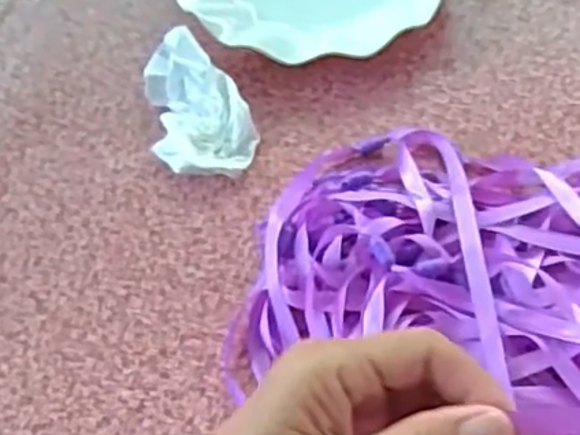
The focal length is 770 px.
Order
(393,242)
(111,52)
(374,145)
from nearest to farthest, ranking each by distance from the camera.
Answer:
(393,242)
(374,145)
(111,52)

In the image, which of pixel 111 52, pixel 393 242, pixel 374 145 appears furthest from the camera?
pixel 111 52

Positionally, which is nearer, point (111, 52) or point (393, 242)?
point (393, 242)

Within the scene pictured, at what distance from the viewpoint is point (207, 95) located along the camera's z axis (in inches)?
18.89

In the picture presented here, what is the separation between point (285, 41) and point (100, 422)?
9.89 inches

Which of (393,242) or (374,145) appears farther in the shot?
(374,145)

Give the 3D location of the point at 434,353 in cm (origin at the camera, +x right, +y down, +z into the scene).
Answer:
(5.1, 4.7, 26.4)

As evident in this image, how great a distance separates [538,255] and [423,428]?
0.176 meters

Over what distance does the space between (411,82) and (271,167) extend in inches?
4.20

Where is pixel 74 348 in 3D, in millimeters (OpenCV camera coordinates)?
(-111, 69, 422)

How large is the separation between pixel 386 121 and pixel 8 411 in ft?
0.867

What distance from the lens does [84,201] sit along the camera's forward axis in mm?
468

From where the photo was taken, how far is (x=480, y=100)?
47.6 centimetres

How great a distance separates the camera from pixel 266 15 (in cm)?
51.2

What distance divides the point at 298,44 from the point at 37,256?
20.1cm

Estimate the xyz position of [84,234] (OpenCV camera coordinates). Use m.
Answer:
(-0.115, 0.010, 0.457)

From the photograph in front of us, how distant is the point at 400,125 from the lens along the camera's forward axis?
1.549ft

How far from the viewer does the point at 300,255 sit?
408 mm

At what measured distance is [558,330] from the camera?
1.170 ft

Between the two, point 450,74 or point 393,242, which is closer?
point 393,242

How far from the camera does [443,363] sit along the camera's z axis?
26.3 centimetres

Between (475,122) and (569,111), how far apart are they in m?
0.060

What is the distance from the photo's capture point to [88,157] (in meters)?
0.484
